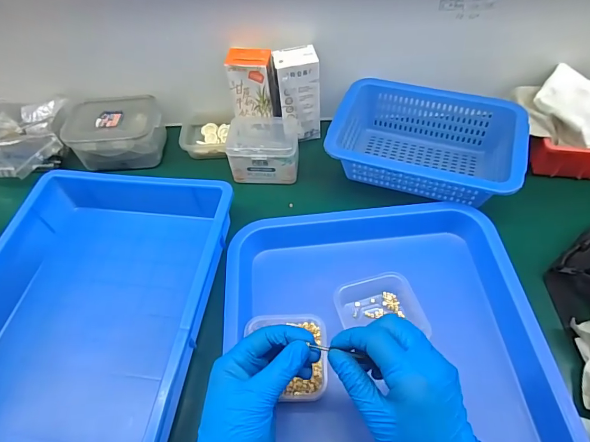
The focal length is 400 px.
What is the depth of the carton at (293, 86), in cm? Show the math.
Edge pixels: (294, 47), (309, 139)
Actual size ≈ 12.8 cm
Size in pixels = √((309 − 294)² + (139 − 47)²) = 93 px
Distance = focal length × actual size / size in pixels = 400 × 12.8 / 93 = 55.1 cm
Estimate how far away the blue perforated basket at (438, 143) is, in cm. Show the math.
Edge pixels: (327, 129), (527, 162)
Actual size ≈ 26.5 cm
Size in pixels = √((527 − 327)² + (162 − 129)²) = 203 px
Distance = focal length × actual size / size in pixels = 400 × 26.5 / 203 = 52.2 cm
